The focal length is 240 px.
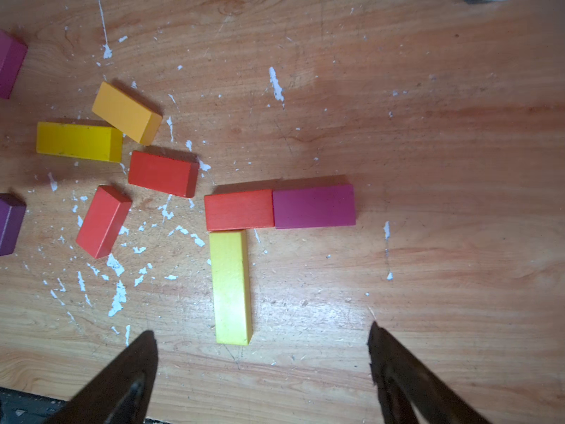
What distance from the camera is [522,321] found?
0.592 feet

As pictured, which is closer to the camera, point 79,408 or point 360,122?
point 79,408

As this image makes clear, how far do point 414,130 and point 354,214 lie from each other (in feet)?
0.242

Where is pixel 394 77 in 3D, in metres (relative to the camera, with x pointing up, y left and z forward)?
(0.094, -0.083, 0.183)

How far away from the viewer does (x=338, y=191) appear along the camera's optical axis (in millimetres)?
180

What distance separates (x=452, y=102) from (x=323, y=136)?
9.1 cm

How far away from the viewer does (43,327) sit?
248 millimetres

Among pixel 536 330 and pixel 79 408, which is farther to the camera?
pixel 536 330

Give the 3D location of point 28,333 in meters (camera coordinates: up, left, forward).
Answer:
(-0.129, 0.291, 0.251)

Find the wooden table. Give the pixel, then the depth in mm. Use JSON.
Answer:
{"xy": [482, 147], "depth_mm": 178}

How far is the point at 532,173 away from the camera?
174mm

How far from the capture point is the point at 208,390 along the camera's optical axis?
222mm

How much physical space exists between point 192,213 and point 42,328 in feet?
0.736

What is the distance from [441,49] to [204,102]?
0.187 metres

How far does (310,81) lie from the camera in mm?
193

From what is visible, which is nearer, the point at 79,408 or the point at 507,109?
the point at 79,408

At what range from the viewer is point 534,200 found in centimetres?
17.5

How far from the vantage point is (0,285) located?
253mm
